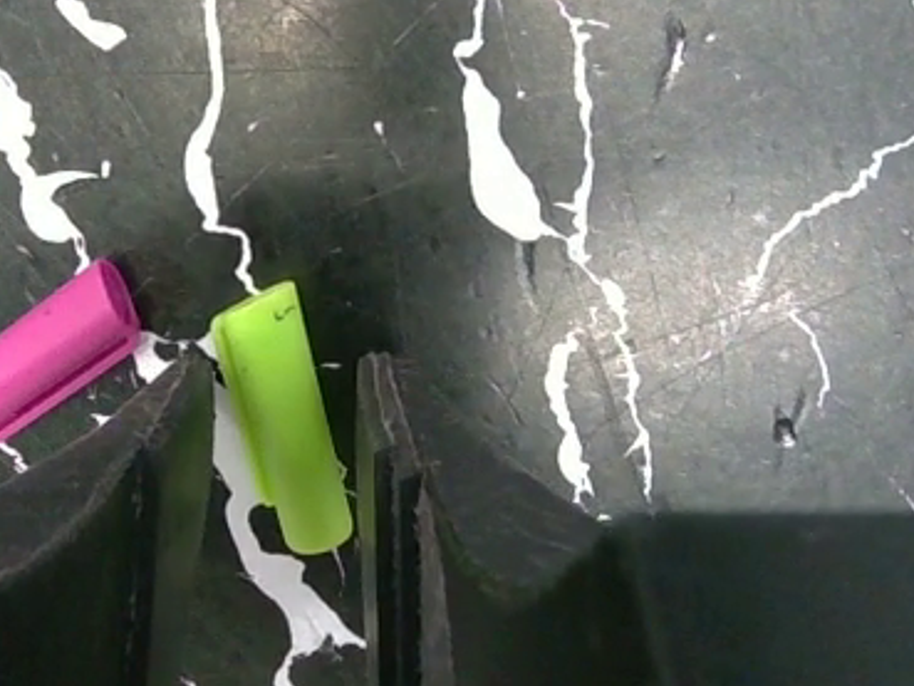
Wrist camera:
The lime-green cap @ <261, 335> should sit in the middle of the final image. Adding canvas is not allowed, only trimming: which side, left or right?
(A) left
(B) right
B
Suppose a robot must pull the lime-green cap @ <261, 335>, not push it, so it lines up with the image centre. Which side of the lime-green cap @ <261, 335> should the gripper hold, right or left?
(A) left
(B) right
B
